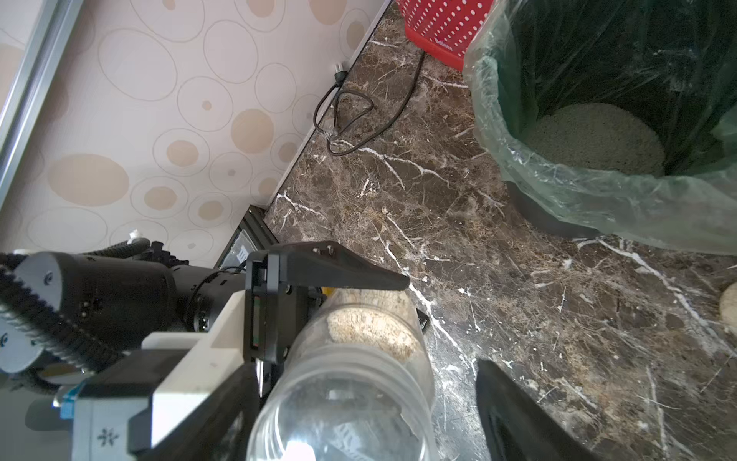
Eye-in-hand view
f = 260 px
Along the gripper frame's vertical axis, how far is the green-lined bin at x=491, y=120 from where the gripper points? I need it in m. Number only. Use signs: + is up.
0.069
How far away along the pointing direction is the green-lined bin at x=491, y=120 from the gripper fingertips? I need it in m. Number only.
0.147
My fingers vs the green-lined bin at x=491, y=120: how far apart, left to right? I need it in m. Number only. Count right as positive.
0.092
